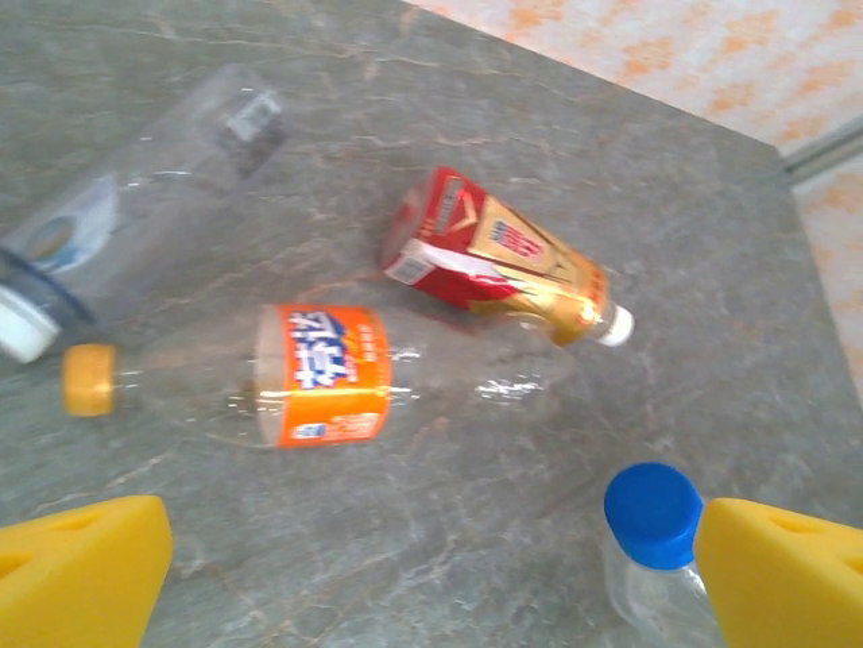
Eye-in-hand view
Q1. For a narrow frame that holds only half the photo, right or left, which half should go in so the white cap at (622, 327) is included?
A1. right

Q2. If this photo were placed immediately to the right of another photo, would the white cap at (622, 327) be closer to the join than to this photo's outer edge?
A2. no

